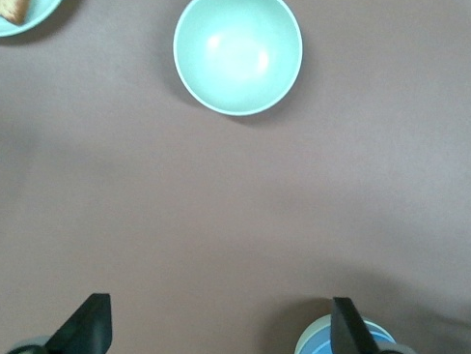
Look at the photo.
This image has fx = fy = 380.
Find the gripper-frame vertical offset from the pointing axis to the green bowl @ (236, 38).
Up: 19.7 cm.
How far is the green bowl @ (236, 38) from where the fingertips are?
About 35.0 cm.
